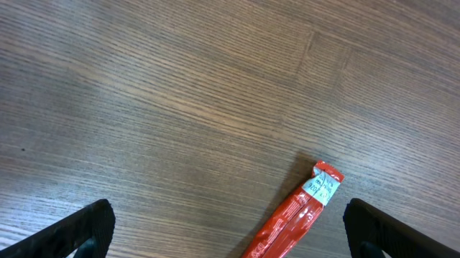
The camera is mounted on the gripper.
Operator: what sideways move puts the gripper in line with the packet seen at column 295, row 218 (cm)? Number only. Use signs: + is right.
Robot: 5.5
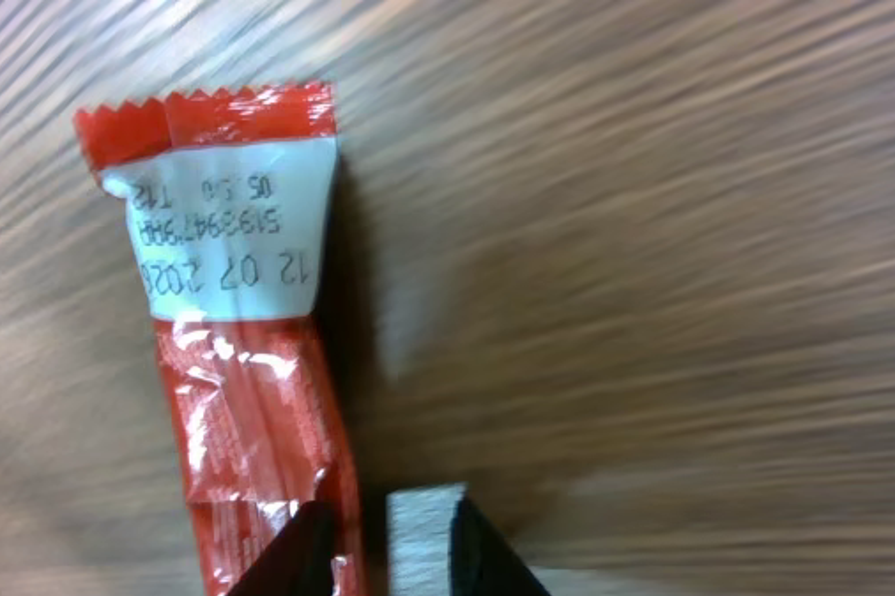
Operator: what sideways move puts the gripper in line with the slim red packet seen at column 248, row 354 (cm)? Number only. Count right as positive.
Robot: -2.2
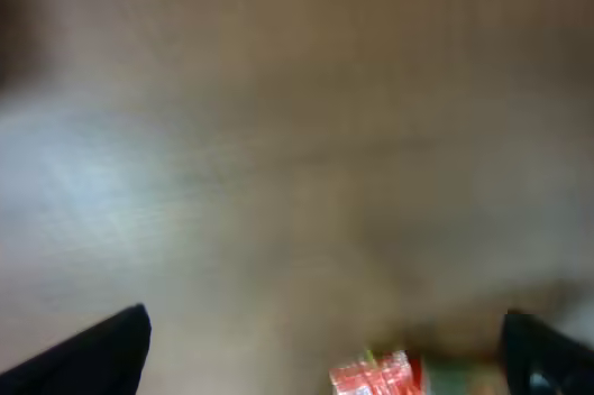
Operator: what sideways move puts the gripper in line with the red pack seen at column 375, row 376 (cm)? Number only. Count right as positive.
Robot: 2.7
